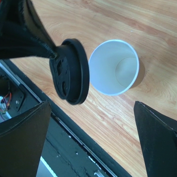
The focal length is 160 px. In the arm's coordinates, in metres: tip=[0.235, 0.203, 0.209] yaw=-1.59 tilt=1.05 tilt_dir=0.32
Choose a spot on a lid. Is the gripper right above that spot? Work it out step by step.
Lid: pixel (71, 72)
Where the gripper would land: (144, 101)
Gap right in the picture ≈ -0.036 m
Gap up in the picture ≈ 0.035 m
Picture right, in the arm's axes = (cos(yaw), sin(yaw)) = (cos(-1.59), sin(-1.59)) = (-0.019, -1.000)
Picture up, in the arm's axes = (-sin(yaw), cos(yaw)) = (1.000, -0.019)
Move = gap right * picture right + gap up * picture up = -0.036 * (-0.019, -1.000) + 0.035 * (1.000, -0.019) = (0.036, 0.035) m
Target = tip + move = (0.235, 0.203) + (0.036, 0.035) = (0.271, 0.238) m
Length of the move = sqrt(0.036^2 + 0.035^2) = 0.050 m
Lined up (within 0.02 m)? 0.050 >= 0.02, so no
